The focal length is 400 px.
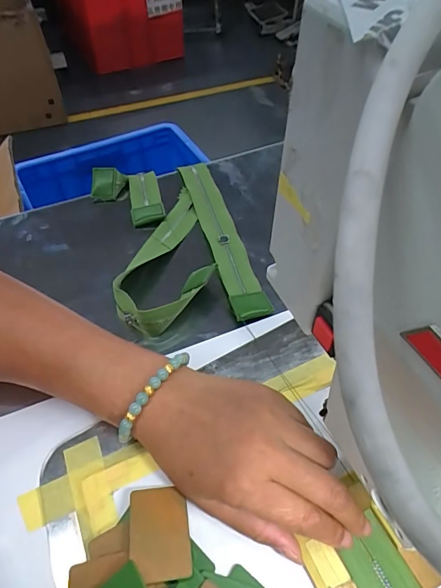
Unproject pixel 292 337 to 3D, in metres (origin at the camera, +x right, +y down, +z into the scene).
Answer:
(0.059, 0.036, 0.330)

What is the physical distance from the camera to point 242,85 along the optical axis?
231.0 centimetres

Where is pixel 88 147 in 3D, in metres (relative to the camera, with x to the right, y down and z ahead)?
(-0.267, -0.296, 0.810)

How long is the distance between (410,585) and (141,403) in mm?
185

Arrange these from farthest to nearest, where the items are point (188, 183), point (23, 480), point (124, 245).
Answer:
point (188, 183) > point (124, 245) > point (23, 480)

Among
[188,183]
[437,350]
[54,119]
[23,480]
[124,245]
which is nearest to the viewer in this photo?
[437,350]

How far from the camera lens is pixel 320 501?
214mm

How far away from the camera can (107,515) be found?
0.253 meters

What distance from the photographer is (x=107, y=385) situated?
0.257 m

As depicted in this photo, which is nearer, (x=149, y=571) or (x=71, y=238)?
(x=149, y=571)

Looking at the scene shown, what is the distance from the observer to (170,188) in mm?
454

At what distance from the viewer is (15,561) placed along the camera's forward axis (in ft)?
0.789

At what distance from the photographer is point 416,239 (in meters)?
0.099

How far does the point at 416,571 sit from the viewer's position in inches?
9.14

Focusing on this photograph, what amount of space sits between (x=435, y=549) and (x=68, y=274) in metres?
0.359

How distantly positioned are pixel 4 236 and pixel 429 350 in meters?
0.419

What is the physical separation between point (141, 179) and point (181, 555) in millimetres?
372

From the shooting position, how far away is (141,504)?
0.251m

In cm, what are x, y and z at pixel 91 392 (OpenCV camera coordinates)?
(-8.4, 6.4, 26.1)

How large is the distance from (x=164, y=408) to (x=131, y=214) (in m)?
0.241

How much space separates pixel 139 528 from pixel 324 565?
110mm

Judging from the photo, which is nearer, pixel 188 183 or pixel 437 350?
pixel 437 350

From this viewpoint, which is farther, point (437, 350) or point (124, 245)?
point (124, 245)
